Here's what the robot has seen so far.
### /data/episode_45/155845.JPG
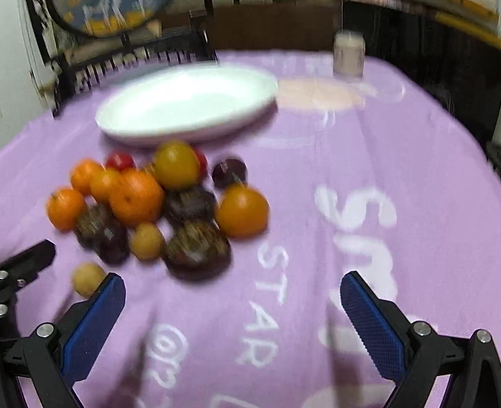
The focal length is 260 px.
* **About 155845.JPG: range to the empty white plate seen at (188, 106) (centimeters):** 34.9
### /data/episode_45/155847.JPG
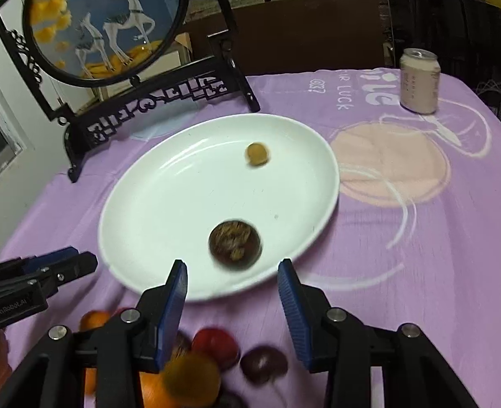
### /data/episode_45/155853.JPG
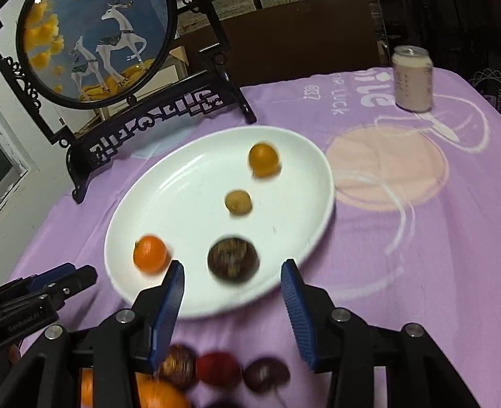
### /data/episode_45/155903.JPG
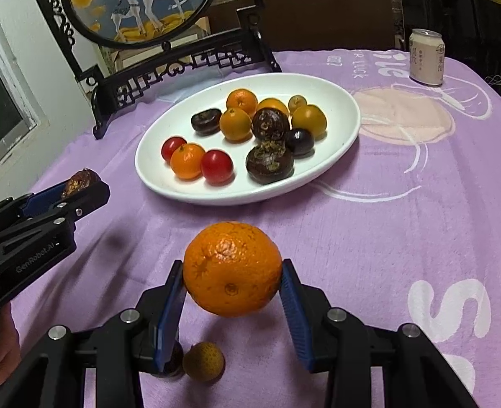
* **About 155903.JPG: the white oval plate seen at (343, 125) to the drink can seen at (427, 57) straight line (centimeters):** 23.9
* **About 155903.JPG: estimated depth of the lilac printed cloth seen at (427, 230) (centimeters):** 16.7
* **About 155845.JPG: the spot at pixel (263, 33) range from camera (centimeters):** 100.1
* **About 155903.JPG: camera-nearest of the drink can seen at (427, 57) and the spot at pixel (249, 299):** spot at pixel (249, 299)
